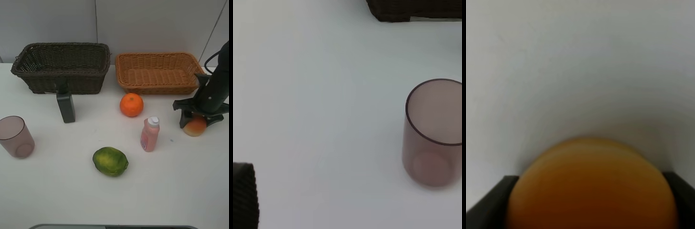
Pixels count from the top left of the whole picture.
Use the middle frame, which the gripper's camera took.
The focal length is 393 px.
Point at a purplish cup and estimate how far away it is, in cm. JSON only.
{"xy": [446, 131], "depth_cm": 39.5}
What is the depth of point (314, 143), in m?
0.409
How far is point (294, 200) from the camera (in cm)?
36.9
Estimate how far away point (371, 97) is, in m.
0.451
